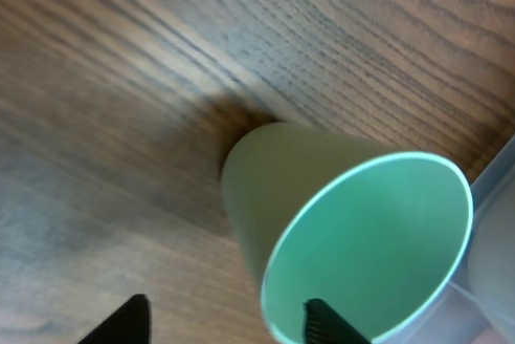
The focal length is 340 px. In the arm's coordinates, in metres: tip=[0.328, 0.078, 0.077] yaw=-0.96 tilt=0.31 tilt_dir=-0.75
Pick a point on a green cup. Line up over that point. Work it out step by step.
Green cup: pixel (350, 209)
Spot straight below the gripper: (176, 194)
Error right in the image ~ 0.077 m
Error up in the image ~ -0.001 m
Image right, in the arm's axes = (cos(yaw), sin(yaw)) = (cos(-0.96), sin(-0.96)) = (0.574, -0.819)
Image up, in the arm's axes = (-sin(yaw), cos(yaw)) = (0.819, 0.574)
Move = error right * image right + error up * image up = 0.077 * (0.574, -0.819) + (-0.001) * (0.819, 0.574) = (0.043, -0.064) m
Target = tip + move = (0.328, 0.078) + (0.043, -0.064) = (0.371, 0.014) m
Distance to move = sqrt(0.043**2 + (-0.064)**2) = 0.077 m
Already lined up (within 0.02 m)? 0.077 >= 0.02, so no
